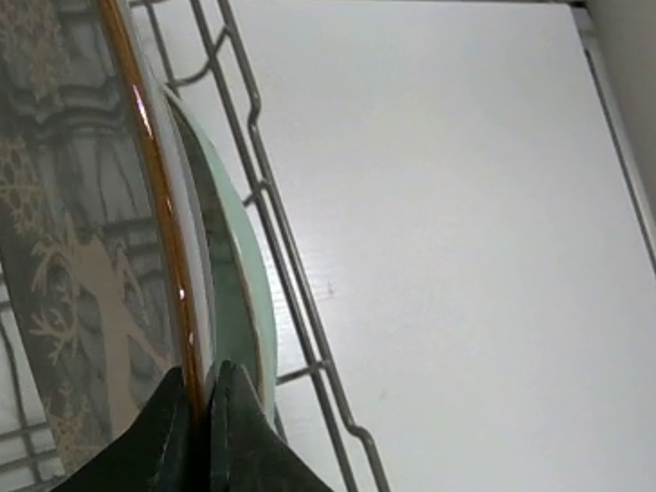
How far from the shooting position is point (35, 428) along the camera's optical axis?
0.360 metres

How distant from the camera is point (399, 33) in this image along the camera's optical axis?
55.4 cm

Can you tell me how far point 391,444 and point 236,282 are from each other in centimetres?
25.5

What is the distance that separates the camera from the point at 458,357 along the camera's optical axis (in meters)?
0.484

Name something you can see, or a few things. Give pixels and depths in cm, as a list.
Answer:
- mint-green plate (240, 285): 22.5 cm

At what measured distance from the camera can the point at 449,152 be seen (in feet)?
1.760

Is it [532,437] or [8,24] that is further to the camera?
[532,437]

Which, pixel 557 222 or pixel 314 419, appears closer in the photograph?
pixel 314 419

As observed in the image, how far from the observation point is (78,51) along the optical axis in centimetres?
14.8

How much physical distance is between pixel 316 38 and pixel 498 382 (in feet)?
0.891

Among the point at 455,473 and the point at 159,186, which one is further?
the point at 455,473

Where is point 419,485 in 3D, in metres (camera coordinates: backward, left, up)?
(-0.443, -0.056, -0.148)

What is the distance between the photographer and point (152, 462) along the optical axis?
3.50 inches

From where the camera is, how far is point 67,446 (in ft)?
0.720

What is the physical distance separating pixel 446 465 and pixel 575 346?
0.140 m

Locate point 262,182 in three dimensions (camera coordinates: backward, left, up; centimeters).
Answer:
(-39.5, 3.7, 3.4)

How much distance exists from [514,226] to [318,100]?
0.556 ft

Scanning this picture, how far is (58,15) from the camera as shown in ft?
0.502
